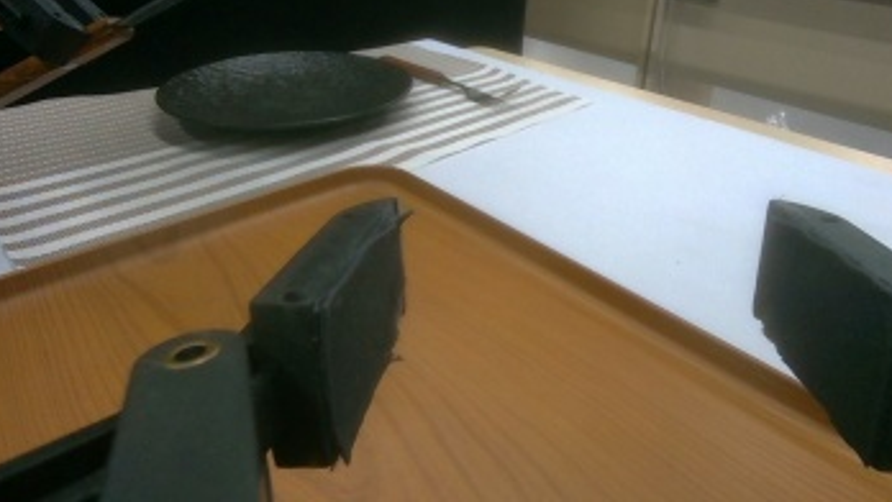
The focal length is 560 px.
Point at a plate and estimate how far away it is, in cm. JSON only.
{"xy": [285, 88], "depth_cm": 51.5}
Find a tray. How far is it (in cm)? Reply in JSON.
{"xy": [526, 359], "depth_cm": 24.4}
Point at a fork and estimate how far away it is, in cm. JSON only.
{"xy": [449, 80], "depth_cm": 58.3}
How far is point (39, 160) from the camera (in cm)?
38.3
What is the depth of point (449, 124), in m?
0.489
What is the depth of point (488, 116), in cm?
51.1
